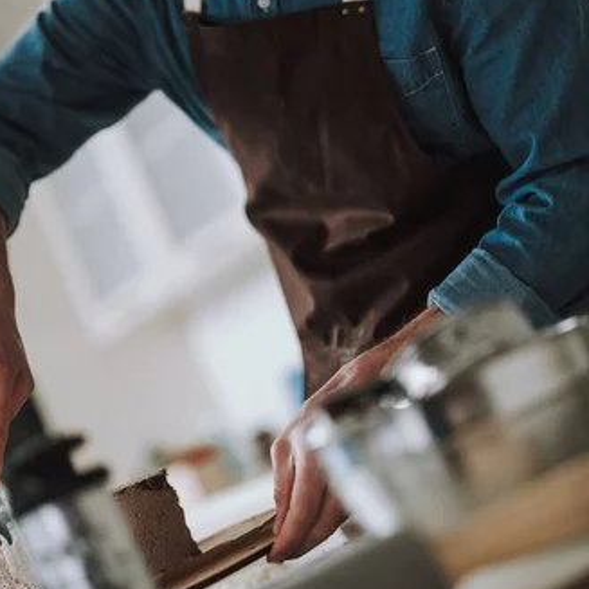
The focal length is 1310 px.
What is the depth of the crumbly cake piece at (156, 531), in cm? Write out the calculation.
Edges: (137, 481), (179, 570)
Actual size ≈ 9.9 cm
Size in the image = √((179 − 137)² + (570 − 481)²) = 98 px
Distance from the camera = focal length × actual size ÷ size in the image = 1310 × 9.9 ÷ 98 = 132.3 cm
